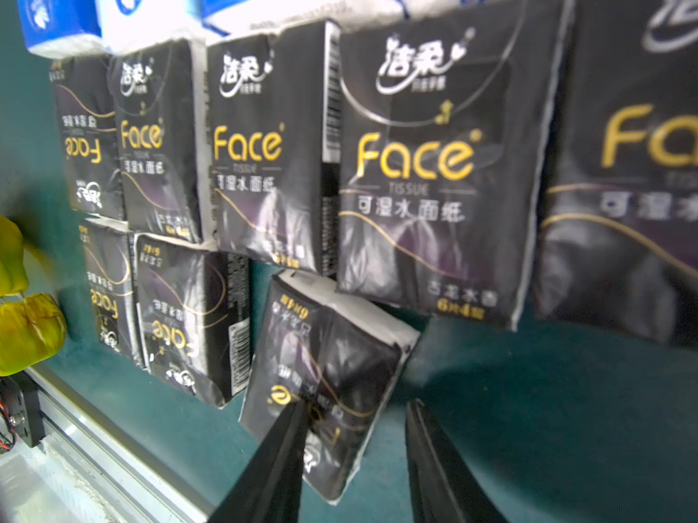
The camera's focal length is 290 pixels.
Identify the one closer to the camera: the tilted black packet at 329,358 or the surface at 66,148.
tilted black packet at 329,358
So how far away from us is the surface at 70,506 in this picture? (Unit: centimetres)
27.5
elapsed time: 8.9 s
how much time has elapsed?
8.9 s
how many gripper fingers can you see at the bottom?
there are two gripper fingers.
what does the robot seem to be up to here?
it seems to be arranging black tissue packs into neat rows.
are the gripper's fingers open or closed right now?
they're open, with a gap between them.
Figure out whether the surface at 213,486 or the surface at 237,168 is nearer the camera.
surface at 237,168
